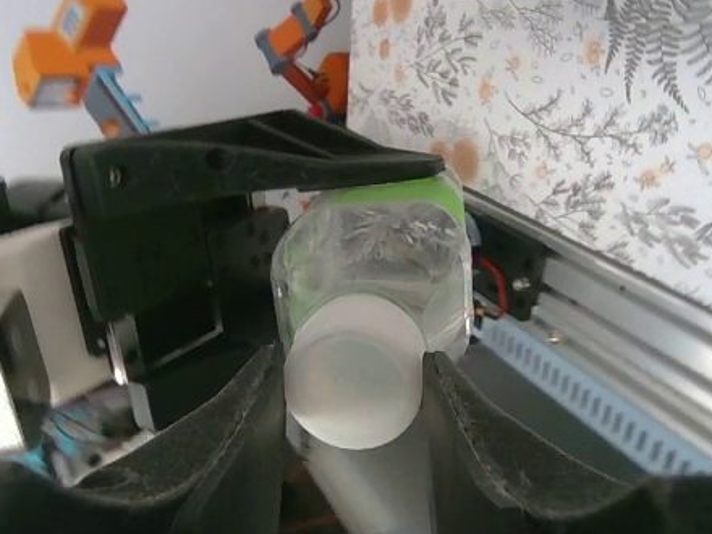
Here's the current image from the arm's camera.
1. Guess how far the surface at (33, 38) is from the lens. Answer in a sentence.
From where the picture was taken, the surface at (33, 38) is about 63.9 cm away.
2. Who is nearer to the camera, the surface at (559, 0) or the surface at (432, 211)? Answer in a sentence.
Checking the surface at (559, 0) against the surface at (432, 211), the one with less depth is the surface at (432, 211).
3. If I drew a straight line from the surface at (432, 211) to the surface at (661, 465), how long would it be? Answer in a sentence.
In the real scene, the surface at (432, 211) and the surface at (661, 465) are separated by 34.8 cm, point to point.
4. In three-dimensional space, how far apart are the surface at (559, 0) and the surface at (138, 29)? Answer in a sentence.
The segment joining the surface at (559, 0) and the surface at (138, 29) has a length of 44.4 cm.
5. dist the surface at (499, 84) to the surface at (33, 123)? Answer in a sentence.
The segment joining the surface at (499, 84) and the surface at (33, 123) has a length of 47.8 cm.
